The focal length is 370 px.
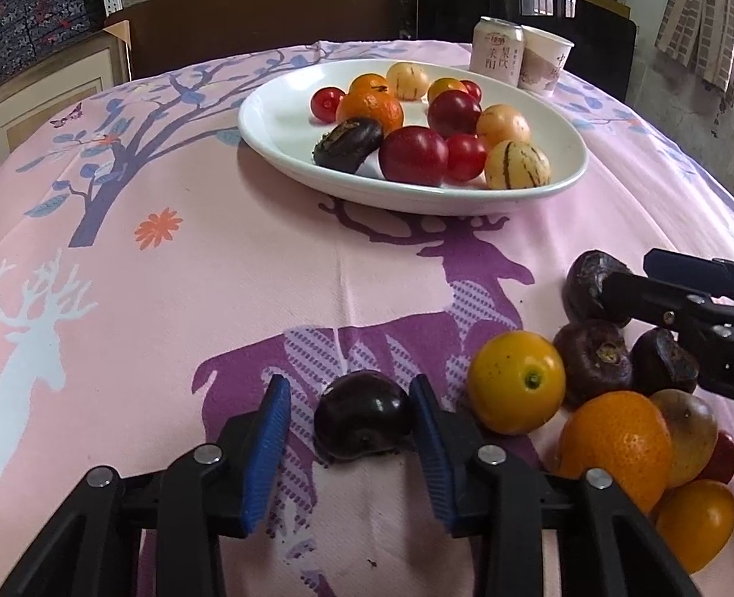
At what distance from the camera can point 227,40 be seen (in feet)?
2.695

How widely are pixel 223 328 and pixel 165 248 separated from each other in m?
0.071

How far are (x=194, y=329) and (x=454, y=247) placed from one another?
134 mm

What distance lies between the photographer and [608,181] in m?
0.252

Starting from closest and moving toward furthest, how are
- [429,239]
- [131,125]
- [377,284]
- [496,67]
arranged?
[377,284], [429,239], [131,125], [496,67]

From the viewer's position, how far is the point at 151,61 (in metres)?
0.776

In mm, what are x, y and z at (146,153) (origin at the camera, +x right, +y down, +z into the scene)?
(-184, -123, 252)

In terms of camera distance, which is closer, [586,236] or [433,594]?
[433,594]

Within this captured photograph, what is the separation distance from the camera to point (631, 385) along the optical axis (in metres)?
0.122

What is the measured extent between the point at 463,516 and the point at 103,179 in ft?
1.050

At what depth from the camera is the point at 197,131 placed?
26.9 cm

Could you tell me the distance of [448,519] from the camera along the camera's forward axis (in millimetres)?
66

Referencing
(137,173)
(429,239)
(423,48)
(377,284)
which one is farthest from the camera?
(423,48)

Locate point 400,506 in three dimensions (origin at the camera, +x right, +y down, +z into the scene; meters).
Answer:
(0.012, 0.070, 0.109)

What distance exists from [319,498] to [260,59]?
51.3 centimetres

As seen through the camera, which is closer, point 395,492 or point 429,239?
point 395,492

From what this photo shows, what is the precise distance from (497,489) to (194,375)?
0.392ft

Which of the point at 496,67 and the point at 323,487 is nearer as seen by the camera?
the point at 323,487

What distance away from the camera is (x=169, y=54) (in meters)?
0.787

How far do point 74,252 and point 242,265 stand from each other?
12.4cm

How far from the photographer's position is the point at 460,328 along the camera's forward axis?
15.6 cm

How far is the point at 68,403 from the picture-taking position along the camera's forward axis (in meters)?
0.118

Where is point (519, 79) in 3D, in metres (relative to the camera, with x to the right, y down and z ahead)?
(0.199, -0.278, 0.380)
